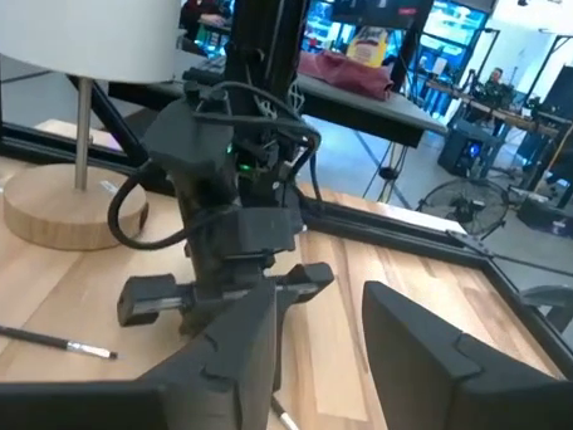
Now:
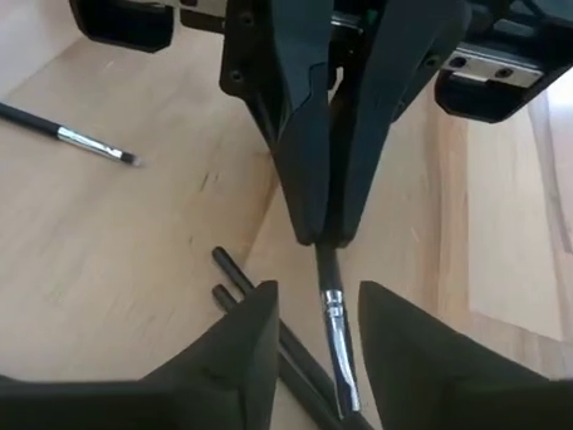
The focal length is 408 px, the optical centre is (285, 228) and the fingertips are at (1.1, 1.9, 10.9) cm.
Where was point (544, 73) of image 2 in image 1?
[319, 287]
